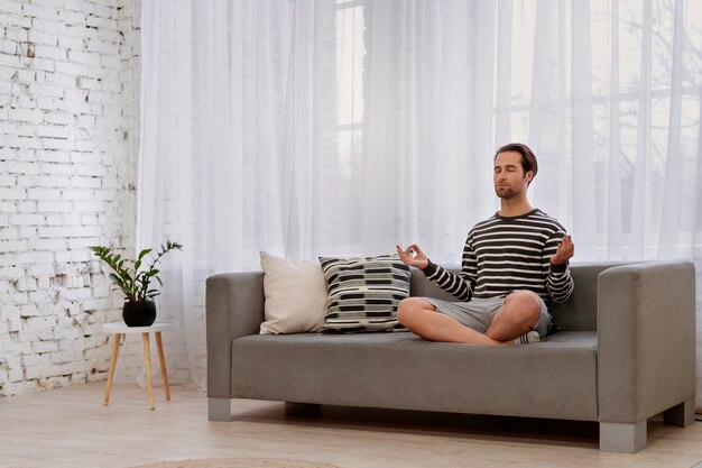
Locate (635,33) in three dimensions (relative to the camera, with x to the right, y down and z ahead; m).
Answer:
(1.18, -0.83, 4.44)

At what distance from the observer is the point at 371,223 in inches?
204

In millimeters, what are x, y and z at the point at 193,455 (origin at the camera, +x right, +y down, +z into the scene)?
(-553, 775, 3766)

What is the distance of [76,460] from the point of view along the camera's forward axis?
147 inches

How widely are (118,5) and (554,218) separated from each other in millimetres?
2995

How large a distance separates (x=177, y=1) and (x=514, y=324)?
2.98 m

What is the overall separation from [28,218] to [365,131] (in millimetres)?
1858

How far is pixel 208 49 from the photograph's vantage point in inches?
225

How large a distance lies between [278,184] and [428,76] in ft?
3.33

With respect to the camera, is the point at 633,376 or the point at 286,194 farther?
the point at 286,194

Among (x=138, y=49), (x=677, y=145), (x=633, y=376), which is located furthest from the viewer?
(x=138, y=49)

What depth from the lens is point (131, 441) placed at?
4098mm

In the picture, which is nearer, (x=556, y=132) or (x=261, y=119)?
(x=556, y=132)

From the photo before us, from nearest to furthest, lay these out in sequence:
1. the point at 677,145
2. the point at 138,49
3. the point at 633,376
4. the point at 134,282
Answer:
the point at 633,376
the point at 677,145
the point at 134,282
the point at 138,49

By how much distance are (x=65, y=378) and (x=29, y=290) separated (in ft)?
1.80

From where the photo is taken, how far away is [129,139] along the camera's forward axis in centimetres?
617

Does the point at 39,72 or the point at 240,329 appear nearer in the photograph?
the point at 240,329

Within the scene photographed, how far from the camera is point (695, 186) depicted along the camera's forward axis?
14.0 feet

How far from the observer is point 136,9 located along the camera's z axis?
6.15 m

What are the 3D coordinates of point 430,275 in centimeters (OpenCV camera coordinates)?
(32, 17, 436)

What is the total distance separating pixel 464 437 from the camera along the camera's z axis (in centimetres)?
404

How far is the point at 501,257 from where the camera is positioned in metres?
4.25

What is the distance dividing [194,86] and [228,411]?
2.04m
